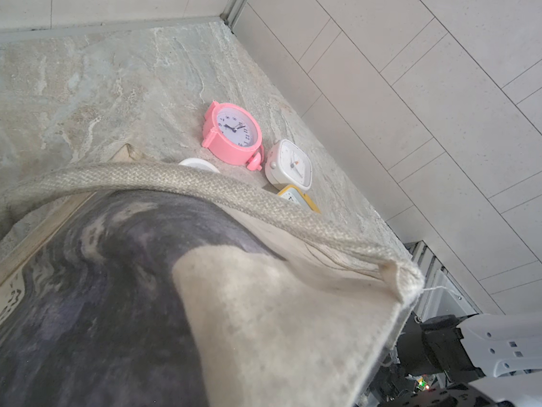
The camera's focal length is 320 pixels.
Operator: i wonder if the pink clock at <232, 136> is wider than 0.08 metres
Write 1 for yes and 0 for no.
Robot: 1
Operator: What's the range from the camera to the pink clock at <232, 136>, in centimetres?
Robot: About 57.0 centimetres.
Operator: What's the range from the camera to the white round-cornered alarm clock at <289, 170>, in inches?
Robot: About 23.3 inches from the camera.
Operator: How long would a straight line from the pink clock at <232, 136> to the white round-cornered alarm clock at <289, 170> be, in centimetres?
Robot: ~12.1 centimetres
